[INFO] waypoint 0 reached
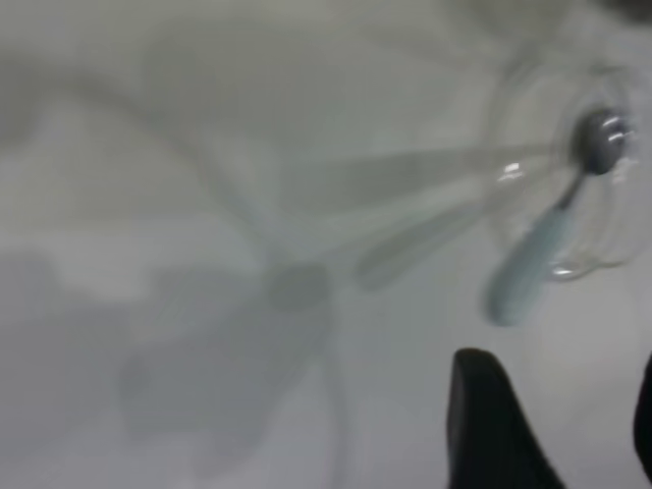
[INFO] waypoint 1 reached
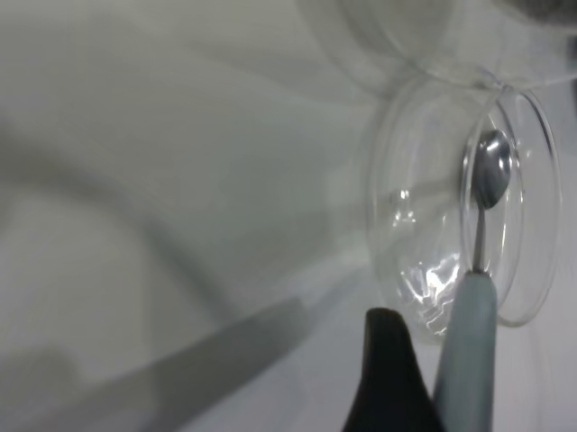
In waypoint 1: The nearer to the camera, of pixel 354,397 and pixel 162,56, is pixel 354,397.
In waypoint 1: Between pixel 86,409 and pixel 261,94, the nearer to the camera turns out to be pixel 86,409.
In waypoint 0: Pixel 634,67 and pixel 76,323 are 26.3 cm apart.
